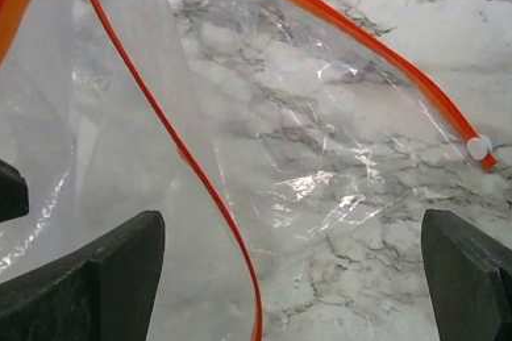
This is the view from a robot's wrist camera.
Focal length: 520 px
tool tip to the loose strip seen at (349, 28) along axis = 10 inches
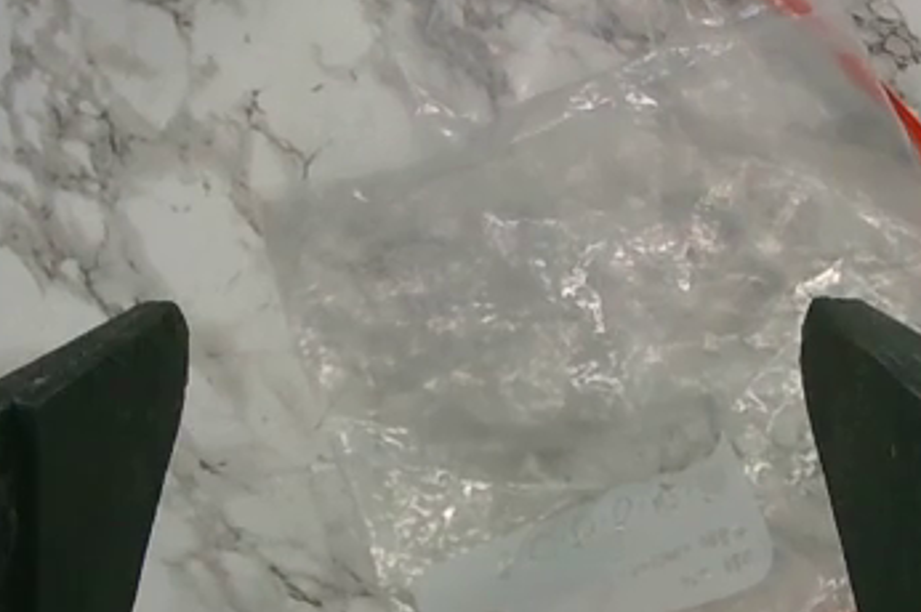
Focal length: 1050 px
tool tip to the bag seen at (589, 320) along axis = 6 inches
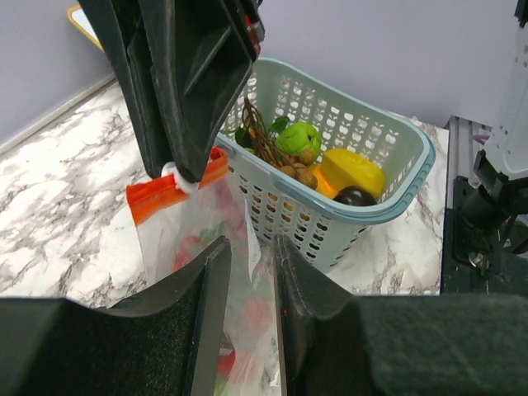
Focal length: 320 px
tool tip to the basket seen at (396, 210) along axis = 4 inches
